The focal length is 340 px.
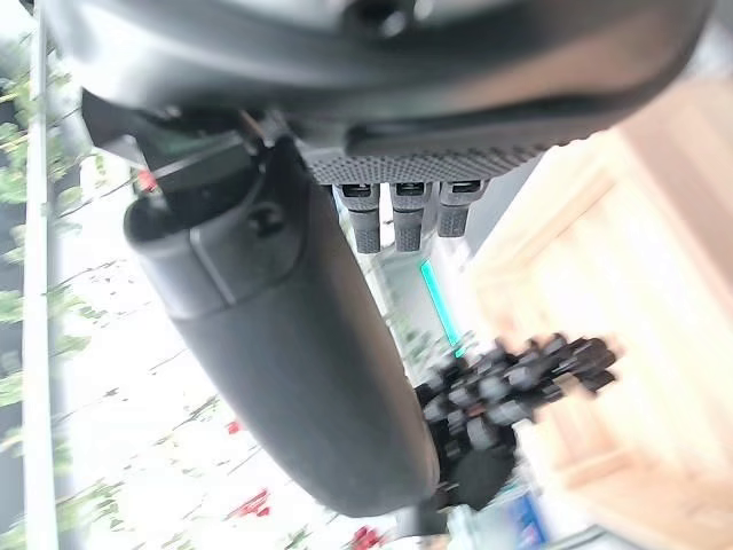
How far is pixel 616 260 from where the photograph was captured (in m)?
0.374

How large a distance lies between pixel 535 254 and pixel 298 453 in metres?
0.505

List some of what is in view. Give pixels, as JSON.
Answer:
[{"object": "grapes", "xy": [514, 377]}]

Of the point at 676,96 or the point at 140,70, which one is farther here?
the point at 676,96

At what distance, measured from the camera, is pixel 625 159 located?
255mm

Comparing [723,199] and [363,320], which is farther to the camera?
[723,199]

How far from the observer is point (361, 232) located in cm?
18.1

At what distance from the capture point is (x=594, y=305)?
1.409 ft

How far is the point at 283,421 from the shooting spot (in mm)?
75

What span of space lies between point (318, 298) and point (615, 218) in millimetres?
402

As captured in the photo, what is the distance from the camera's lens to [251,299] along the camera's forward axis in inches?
2.41

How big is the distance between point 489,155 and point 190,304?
63 mm

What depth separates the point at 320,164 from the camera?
77 millimetres

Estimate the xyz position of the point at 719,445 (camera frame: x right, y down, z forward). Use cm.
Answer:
(33.9, 15.6, 31.9)

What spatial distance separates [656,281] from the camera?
335 millimetres

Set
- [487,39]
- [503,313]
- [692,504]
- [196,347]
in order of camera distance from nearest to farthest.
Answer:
[487,39] < [196,347] < [692,504] < [503,313]

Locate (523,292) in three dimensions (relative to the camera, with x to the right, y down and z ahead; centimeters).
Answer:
(26.9, 1.7, 58.1)

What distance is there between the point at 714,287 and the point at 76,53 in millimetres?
318
